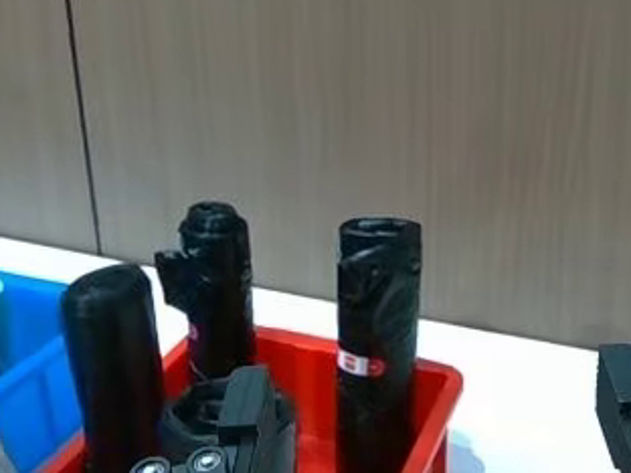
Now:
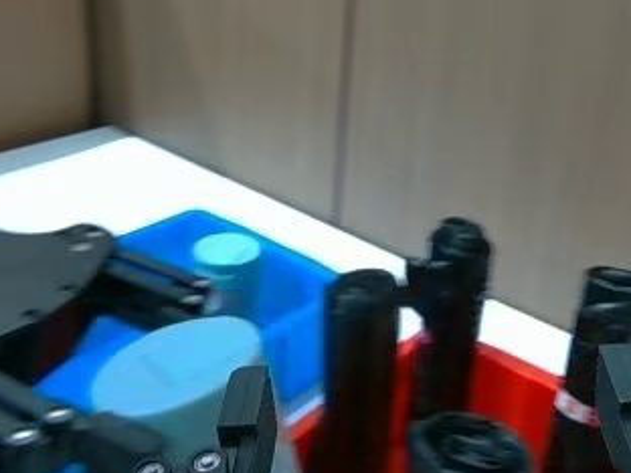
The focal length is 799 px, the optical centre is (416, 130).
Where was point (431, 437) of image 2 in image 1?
[184, 410]
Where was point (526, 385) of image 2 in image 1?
[308, 356]
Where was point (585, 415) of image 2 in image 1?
[364, 367]
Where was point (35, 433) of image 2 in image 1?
out of view
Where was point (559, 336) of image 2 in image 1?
hidden
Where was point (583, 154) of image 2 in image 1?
[335, 126]
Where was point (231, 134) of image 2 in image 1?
out of view
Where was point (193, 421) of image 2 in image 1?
out of view
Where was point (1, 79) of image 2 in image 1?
out of view
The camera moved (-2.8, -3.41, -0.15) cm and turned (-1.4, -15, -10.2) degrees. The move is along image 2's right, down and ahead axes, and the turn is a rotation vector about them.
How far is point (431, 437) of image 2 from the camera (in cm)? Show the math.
Match in image 1: (184, 410)
Lens distortion: small
Without the rotation = (184, 410) rotated by (1.4, 15, 10.2) degrees = (358, 351)
Shift in y = 351 - 437 = -86 px
Pixels from centre = 351 - 130 = 221 px
Depth = (focal length × move down - pixels from centre × move ahead) / shift = (799 × (-3.41) - 221 × (-0.15)) / (-86) = (-2724.59 - (-33.15)) / (-86) = -2691.44 / (-86) = 31.3 cm
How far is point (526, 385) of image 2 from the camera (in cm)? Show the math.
Match in image 1: (308, 356)
Lens distortion: small
Without the rotation = (308, 356) rotated by (1.4, 15, 10.2) degrees = (481, 330)
Shift in y = 330 - 385 = -55 px
Pixels from centre = 330 - 130 = 200 px
Depth = (focal length × move down - pixels from centre × move ahead) / shift = (799 × (-3.41) - 200 × (-0.15)) / (-55) = (-2724.59 - (-30)) / (-55) = -2694.59 / (-55) = 49.0 cm
